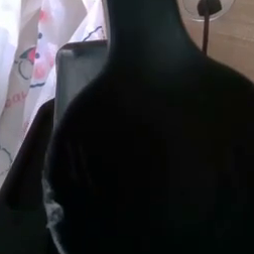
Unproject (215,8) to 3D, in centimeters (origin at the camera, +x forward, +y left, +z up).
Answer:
(37.1, -9.4, 12.9)

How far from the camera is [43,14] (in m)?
0.383

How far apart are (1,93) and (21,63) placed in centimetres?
4.6

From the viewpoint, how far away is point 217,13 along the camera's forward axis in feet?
1.212

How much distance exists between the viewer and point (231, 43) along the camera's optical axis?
0.357 meters

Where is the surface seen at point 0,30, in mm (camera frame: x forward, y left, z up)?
(387, 155, 119)

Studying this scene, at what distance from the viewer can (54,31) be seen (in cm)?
38.6

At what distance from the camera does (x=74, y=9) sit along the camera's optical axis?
1.199 feet

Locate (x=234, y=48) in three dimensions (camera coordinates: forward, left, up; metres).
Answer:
(0.355, -0.109, 0.081)

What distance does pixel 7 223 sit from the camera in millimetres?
74

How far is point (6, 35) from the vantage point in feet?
1.274

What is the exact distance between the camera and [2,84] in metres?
0.395

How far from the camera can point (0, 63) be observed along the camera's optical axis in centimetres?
39.3
